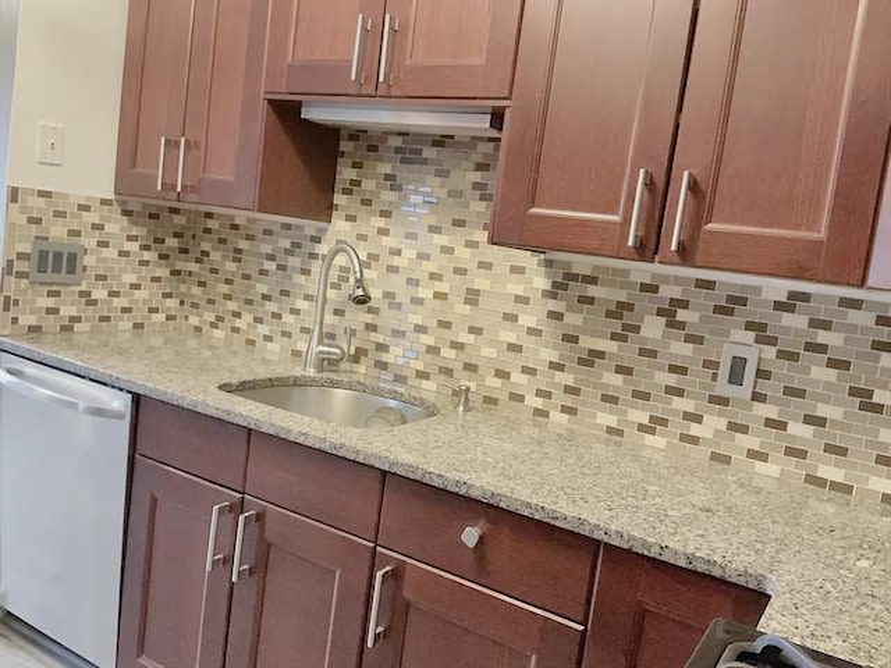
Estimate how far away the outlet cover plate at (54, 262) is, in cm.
229.4
